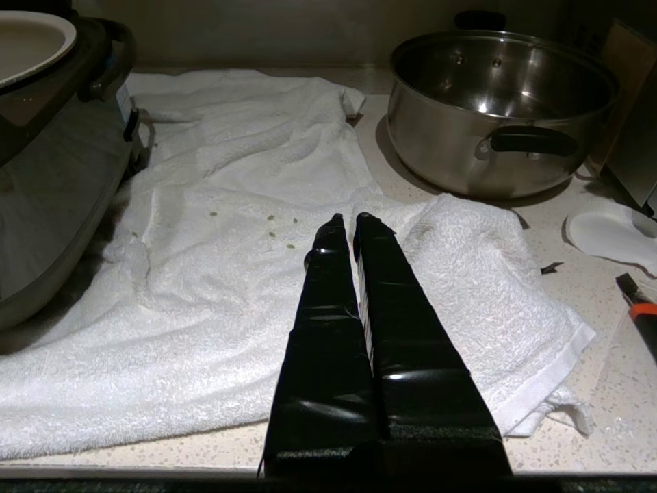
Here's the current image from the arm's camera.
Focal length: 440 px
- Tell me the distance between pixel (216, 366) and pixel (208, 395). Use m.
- 0.024 meters.
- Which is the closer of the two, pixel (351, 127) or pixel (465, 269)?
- Pixel (465, 269).
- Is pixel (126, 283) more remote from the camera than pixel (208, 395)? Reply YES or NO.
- YES.
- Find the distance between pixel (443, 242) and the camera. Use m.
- 0.338 meters.
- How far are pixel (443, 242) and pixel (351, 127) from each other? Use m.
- 0.299 meters.
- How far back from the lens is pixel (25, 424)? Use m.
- 0.291 meters.
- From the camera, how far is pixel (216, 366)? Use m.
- 0.333 meters.
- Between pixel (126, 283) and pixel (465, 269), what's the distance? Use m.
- 0.285 meters.
